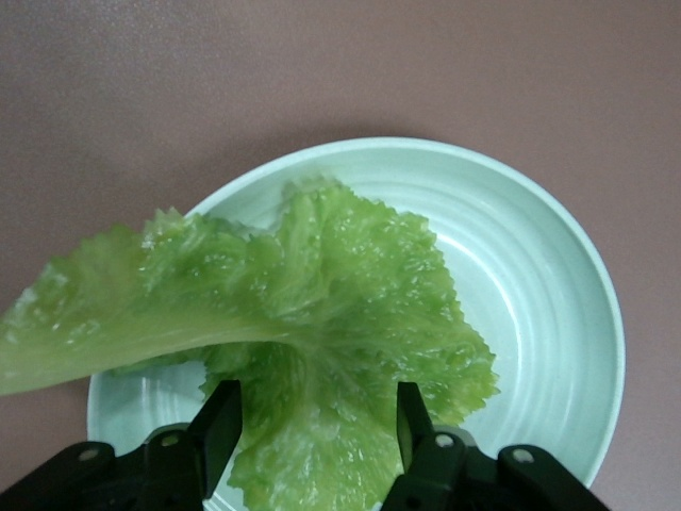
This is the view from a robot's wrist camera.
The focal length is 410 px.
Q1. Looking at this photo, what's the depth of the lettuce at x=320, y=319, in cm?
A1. 14.1 cm

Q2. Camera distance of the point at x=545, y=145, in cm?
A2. 17.0 cm

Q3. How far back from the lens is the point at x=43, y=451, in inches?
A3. 6.2 in

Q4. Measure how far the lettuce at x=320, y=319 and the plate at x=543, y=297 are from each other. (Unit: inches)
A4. 3.7 in

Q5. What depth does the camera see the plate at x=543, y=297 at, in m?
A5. 0.169 m

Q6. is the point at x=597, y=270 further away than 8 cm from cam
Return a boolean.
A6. True

